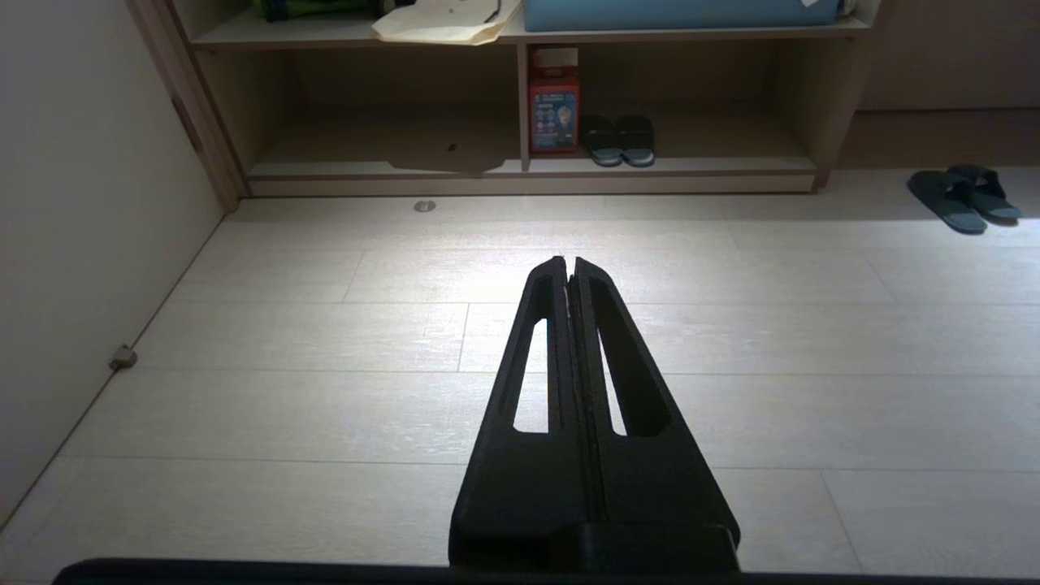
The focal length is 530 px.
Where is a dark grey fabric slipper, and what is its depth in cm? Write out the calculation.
Position in the image: (944, 192)
Endpoints: (938, 215), (968, 180)
Size in pixels = sqrt((968 - 938)**2 + (215 - 180)**2) = 46 px
Physical size ~ 12.4 cm
Distance = focal length * physical size / size in pixels = 530 * 12.4 / 46 = 142.9 cm
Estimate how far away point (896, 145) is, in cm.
163.3
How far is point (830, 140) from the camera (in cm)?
136.7
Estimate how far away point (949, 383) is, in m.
0.97
